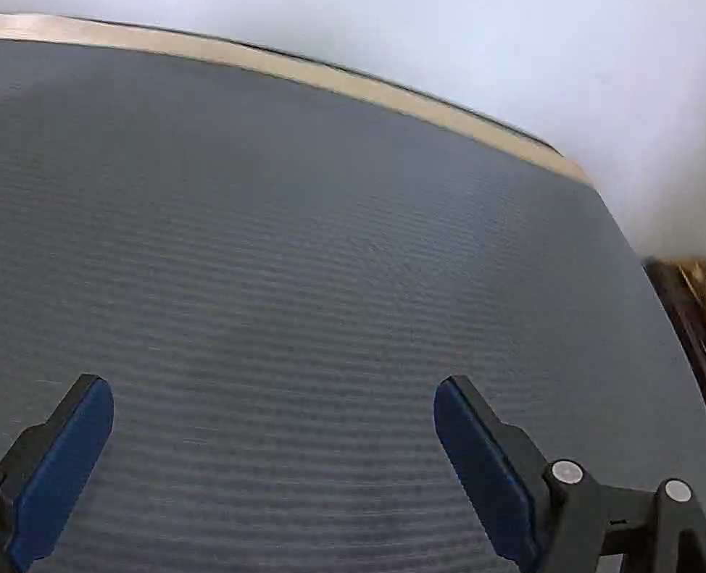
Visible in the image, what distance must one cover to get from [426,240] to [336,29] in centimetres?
25.5

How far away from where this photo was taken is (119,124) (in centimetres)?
22.8

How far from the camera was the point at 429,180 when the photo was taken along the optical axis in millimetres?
301

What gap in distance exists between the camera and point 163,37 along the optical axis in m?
0.318

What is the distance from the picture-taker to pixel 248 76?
0.315 metres

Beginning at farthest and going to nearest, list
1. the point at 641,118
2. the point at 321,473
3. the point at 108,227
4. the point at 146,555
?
the point at 641,118
the point at 108,227
the point at 321,473
the point at 146,555

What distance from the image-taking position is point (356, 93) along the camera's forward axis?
35.5 cm

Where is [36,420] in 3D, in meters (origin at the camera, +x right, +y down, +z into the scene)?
(-0.103, 0.048, 0.119)

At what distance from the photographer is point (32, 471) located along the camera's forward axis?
0.060 metres

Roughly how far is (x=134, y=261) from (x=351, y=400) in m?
0.107

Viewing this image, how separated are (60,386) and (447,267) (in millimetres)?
199

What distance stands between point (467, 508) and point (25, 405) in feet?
0.552

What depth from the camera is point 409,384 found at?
0.189 m

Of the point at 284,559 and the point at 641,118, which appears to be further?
the point at 641,118

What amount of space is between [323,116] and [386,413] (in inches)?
8.66

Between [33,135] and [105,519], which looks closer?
[105,519]

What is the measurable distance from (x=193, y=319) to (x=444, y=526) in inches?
5.04

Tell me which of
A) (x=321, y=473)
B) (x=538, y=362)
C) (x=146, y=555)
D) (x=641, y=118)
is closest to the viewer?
(x=146, y=555)

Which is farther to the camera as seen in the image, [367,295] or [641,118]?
[641,118]

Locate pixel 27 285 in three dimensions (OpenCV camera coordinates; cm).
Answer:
(-12.9, 0.2, 14.6)

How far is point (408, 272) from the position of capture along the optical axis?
0.233 meters

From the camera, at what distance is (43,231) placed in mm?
164

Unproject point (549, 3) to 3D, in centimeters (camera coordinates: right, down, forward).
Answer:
(22.8, -29.4, 38.5)
